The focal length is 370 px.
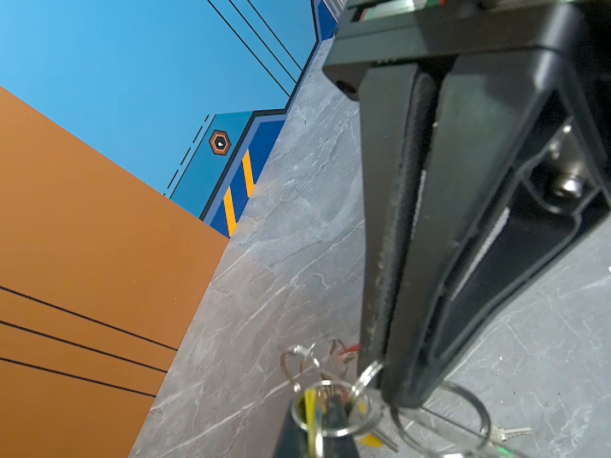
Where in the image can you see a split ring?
(367, 376)

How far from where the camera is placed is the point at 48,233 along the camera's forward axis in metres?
0.514

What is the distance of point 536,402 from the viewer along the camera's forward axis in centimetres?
33.3

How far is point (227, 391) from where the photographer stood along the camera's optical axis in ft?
1.822

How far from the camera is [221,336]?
2.017 ft

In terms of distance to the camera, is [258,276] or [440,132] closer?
[440,132]

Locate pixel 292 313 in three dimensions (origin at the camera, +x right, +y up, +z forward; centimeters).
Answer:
(-1.8, -11.3, 54.7)

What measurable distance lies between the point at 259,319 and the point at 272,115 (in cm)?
40.6

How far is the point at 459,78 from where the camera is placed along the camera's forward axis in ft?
0.253

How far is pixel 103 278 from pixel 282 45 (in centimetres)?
55.2

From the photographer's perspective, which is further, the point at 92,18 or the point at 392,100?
the point at 92,18

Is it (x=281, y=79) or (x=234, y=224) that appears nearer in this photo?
(x=234, y=224)

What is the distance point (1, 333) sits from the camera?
0.489 m

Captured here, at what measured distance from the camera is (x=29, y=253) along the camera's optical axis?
0.501m

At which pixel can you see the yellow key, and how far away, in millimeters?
(309,417), 85 millimeters

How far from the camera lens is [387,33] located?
0.319 feet

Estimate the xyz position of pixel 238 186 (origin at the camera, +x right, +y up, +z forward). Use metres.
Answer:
(-0.131, 0.081, 0.734)

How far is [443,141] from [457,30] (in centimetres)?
2.4

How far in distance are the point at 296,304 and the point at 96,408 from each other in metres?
0.333
